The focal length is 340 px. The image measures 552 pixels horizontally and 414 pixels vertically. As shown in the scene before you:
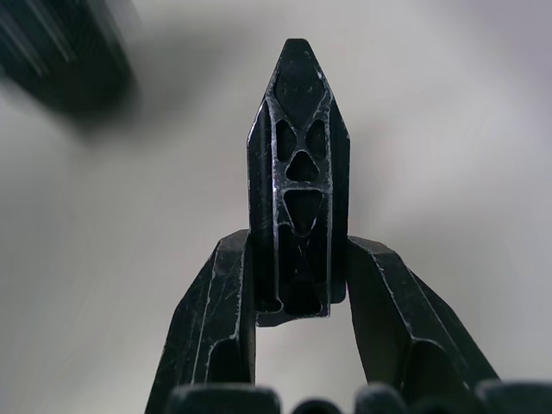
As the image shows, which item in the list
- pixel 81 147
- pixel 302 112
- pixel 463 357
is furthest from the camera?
pixel 81 147

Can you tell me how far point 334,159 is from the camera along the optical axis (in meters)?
0.08

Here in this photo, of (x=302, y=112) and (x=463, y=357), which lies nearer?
(x=463, y=357)

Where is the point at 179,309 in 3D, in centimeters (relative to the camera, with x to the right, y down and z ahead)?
(-1.9, 2.0, 6.4)

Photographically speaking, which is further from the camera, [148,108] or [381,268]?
[148,108]

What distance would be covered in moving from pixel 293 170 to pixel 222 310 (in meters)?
0.04

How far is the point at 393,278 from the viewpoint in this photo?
6.9cm

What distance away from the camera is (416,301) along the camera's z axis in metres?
0.07

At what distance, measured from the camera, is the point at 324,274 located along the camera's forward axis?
0.09m

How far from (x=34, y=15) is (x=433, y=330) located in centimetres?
14.1

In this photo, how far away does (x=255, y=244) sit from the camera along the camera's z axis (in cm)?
8.5

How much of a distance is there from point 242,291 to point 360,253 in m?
0.03

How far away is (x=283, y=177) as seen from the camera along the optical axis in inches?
3.22

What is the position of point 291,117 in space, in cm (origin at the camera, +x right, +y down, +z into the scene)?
(0.3, -2.1, 8.2)

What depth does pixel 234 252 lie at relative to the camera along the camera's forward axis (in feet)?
0.25

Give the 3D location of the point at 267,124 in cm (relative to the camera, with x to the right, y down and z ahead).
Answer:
(-0.2, -1.9, 8.2)

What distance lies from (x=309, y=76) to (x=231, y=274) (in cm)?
5.0

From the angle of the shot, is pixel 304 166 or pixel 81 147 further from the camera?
pixel 81 147

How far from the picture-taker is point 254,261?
0.280ft

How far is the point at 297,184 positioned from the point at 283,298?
29 millimetres

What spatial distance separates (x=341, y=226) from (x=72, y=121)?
141 millimetres

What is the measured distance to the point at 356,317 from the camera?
0.08 metres

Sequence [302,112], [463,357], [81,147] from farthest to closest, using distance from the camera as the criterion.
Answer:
1. [81,147]
2. [302,112]
3. [463,357]
